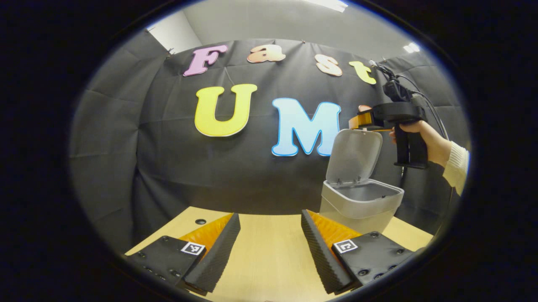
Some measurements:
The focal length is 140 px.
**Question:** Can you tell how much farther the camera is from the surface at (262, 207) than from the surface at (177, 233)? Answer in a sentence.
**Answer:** The surface at (262, 207) sits 0.295 meters further back.

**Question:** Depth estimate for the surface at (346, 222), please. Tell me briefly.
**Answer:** Roughly 0.258 meters from the viewpoint.

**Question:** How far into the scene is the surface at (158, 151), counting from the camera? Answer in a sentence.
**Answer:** It's roughly 0.648 meters from the lens.

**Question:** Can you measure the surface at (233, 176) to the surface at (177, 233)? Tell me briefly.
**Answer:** roughly 0.453 meters

